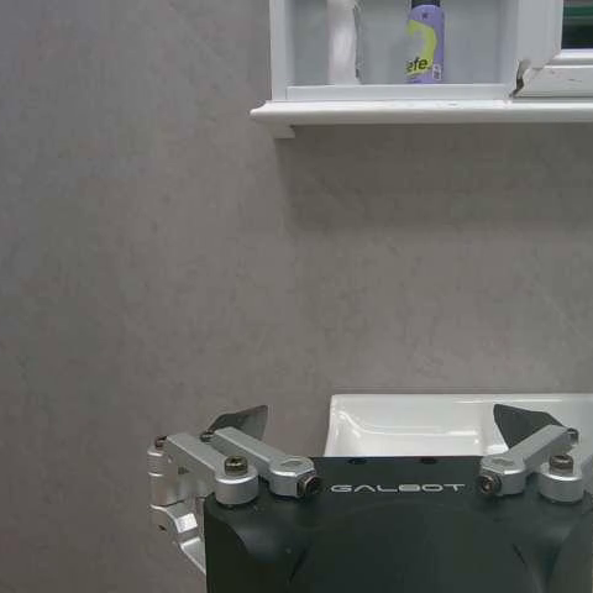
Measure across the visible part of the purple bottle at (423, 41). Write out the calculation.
Physical size ≈ 3.9 cm
Opposite edges: (410, 41), (443, 42)
Apparent size = √((443 - 410)² + (42 - 41)²) = 33 px
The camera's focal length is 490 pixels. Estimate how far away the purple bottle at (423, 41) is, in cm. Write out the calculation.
Distance = focal length × physical size / apparent size = 490 × 3.9 / 33 = 57.9 cm
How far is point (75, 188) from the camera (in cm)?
68.6
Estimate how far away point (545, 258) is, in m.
0.676
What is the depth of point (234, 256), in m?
0.692
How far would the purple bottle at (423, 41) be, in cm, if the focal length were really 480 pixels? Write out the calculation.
Distance = focal length × physical size / apparent size = 480 × 3.9 / 33 = 56.7 cm
